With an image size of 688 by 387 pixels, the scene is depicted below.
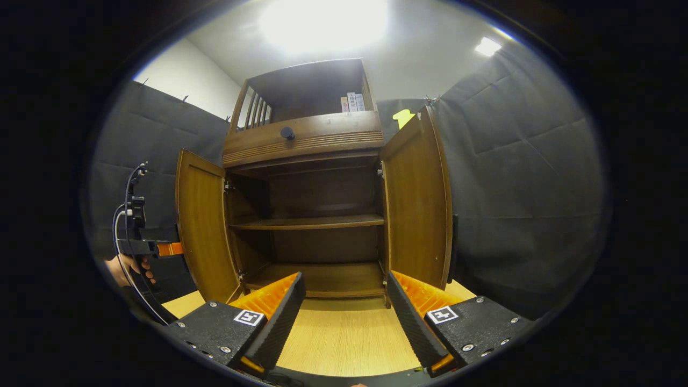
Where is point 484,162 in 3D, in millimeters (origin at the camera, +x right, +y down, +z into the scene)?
(753, -214, 686)

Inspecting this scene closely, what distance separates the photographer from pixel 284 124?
1.559ft

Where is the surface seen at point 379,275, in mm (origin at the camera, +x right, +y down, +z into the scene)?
(141, 363, 632)

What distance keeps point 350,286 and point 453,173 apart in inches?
37.86

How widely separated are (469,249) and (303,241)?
0.93 m

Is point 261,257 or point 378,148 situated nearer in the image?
point 378,148

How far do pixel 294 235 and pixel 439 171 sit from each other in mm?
776

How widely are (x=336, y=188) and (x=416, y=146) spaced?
0.59m

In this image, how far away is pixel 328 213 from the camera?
832 millimetres

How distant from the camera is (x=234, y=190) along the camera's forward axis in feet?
1.73

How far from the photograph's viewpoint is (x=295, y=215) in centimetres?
83.6

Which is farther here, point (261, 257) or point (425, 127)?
point (261, 257)

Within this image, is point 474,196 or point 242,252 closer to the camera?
point 242,252

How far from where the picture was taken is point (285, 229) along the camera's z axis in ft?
1.60

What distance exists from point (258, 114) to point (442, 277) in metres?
1.01

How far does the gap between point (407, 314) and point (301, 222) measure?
49.8 centimetres

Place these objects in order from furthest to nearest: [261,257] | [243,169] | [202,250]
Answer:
[261,257] > [243,169] > [202,250]

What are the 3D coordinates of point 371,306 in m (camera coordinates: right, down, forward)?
(0.096, 0.452, 0.511)

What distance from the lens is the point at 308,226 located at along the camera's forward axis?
487mm

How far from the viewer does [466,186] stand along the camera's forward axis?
83.7cm

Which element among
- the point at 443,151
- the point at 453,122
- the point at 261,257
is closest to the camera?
the point at 443,151

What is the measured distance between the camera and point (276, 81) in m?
0.63

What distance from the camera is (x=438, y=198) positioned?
8.58 inches
